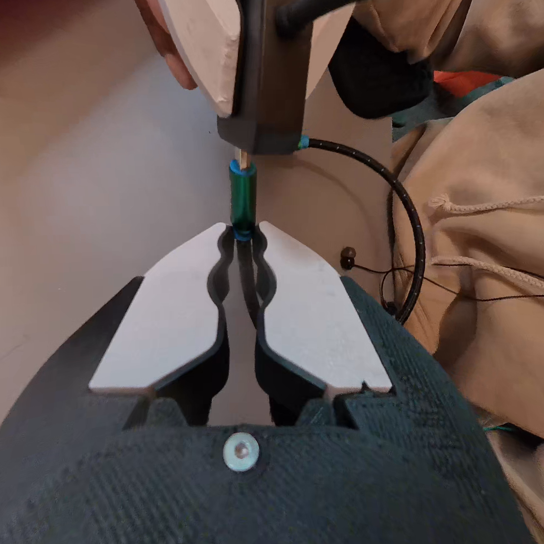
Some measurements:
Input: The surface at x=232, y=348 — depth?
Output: Approximately 8.9 in.
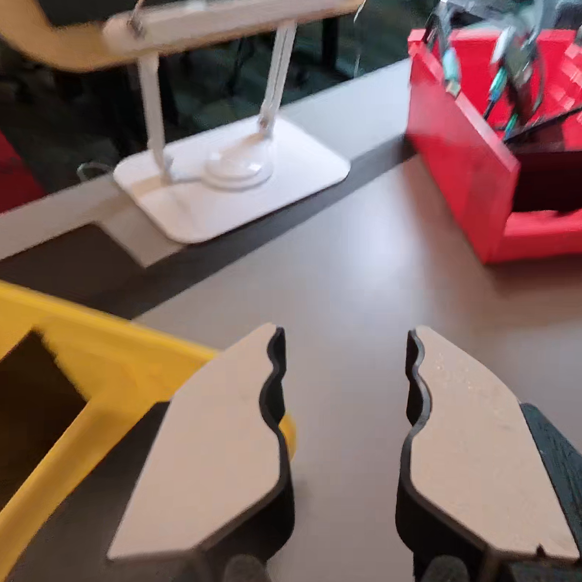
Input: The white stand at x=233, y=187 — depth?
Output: Approximately 18.2 in.
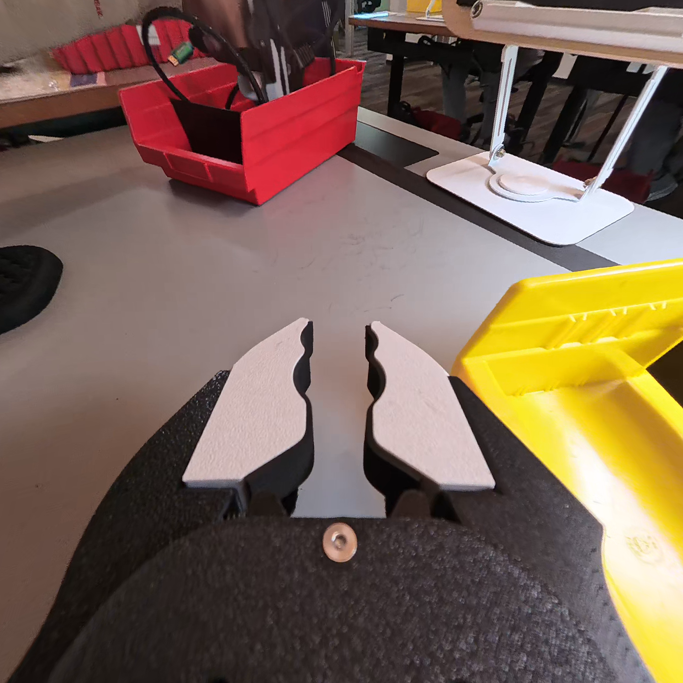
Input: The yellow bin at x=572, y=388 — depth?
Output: Approximately 8.1 in.
